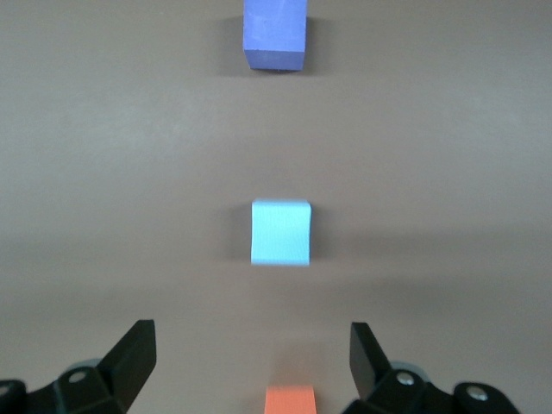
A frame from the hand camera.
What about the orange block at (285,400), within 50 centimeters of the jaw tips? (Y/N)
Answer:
Y
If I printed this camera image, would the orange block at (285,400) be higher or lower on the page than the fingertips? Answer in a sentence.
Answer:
In the camera image, the orange block at (285,400) appears lower than the fingertips.
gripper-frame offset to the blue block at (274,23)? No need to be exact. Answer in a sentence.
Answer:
You'd move 1 centimeter to the right, 22 centimeters up and 18 centimeters forward.
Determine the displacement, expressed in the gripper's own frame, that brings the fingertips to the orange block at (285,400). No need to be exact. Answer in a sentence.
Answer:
The gripper should go 2 centimeters right, 20 centimeters down and 22 centimeters forward.
